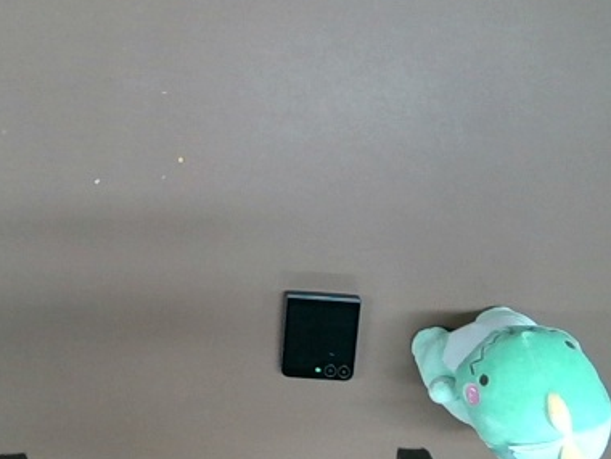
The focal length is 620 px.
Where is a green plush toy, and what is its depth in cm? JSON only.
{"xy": [516, 379], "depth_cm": 43.4}
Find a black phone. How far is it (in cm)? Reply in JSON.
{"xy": [320, 321], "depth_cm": 59.5}
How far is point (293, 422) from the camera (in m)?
0.619
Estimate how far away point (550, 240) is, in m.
0.586
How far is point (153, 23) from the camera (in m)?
0.563
